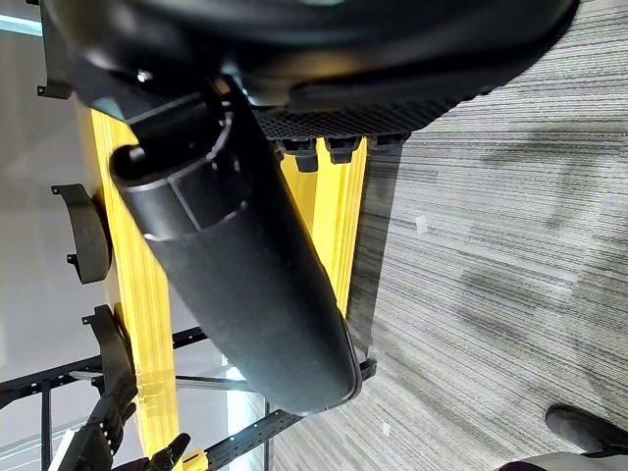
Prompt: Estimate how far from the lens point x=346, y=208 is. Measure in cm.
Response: Approximately 59.0 cm

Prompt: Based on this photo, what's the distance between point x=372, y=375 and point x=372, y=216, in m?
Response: Approximately 0.476 m

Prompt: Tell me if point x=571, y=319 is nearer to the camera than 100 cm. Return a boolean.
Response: True

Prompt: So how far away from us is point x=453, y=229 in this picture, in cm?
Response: Approximately 67.0 cm

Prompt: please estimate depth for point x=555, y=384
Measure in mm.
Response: Approximately 551 mm

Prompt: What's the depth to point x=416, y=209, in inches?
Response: Approximately 29.0 in

